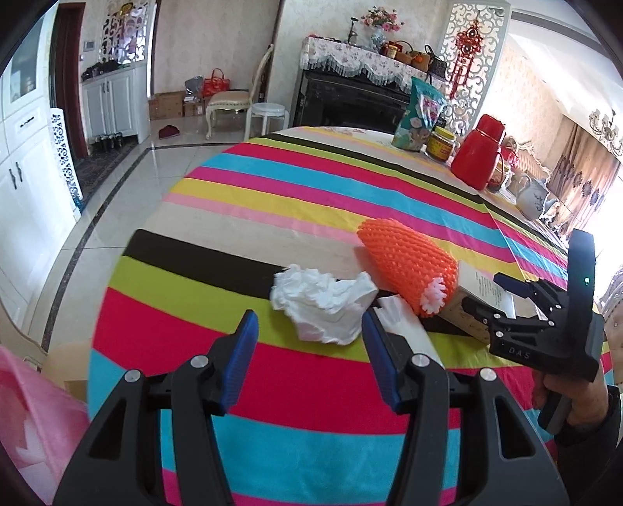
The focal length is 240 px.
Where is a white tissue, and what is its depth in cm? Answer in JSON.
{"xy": [325, 308], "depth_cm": 18.6}
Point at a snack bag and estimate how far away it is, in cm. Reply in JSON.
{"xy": [427, 102], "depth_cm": 53.2}
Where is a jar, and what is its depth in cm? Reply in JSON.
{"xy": [440, 144], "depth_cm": 62.4}
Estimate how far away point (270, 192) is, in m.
0.343
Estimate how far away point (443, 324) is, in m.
0.238
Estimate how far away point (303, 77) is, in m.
1.706
